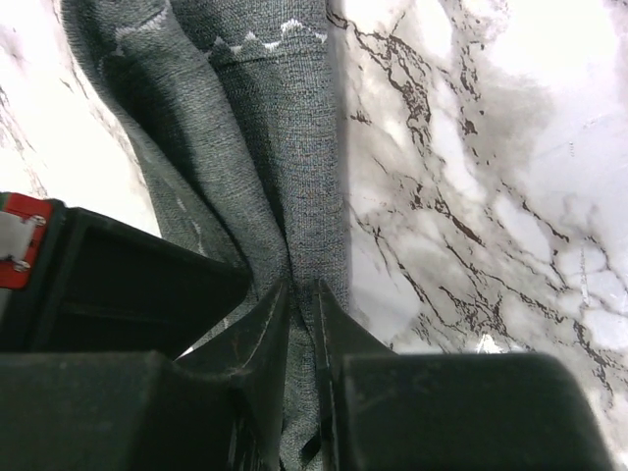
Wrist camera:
| jaw tips to the grey cloth at <217, 87> forward along the tool axis | 0.052 m |
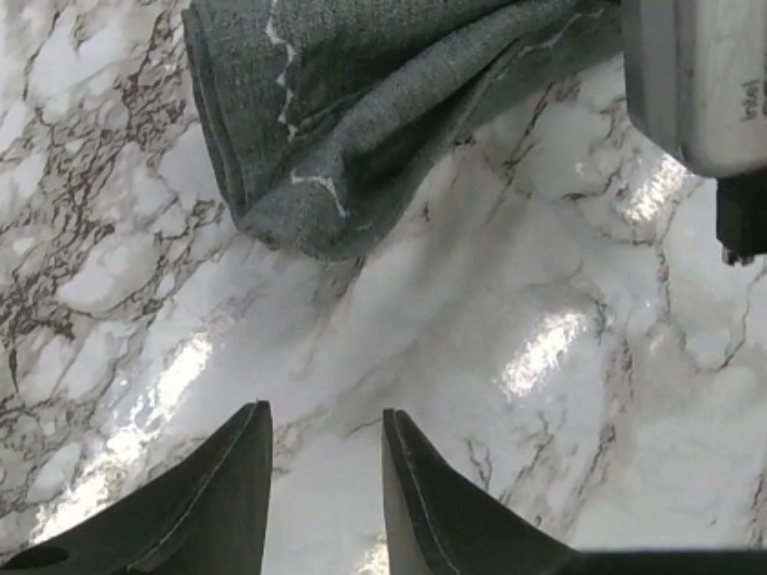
| jaw tips to the grey cloth at <338, 80> forward along the tool axis | 0.119 m |
